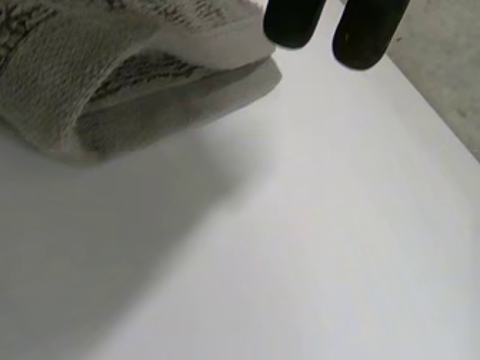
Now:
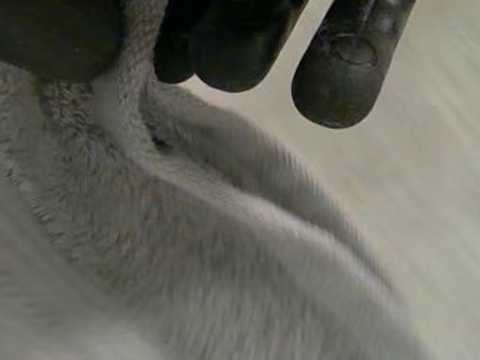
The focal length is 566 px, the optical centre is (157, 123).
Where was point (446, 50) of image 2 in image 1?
out of view
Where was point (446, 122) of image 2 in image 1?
out of view
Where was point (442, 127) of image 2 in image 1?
out of view
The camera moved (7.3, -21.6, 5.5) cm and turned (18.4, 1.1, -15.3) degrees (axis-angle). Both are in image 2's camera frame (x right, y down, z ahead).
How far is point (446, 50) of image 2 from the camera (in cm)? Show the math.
Match in image 1: out of view, so can't triangulate
Depth by eye ≈ 52.6 cm
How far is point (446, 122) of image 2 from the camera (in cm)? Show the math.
Match in image 1: out of view, so can't triangulate
Depth by eye ≈ 51.5 cm
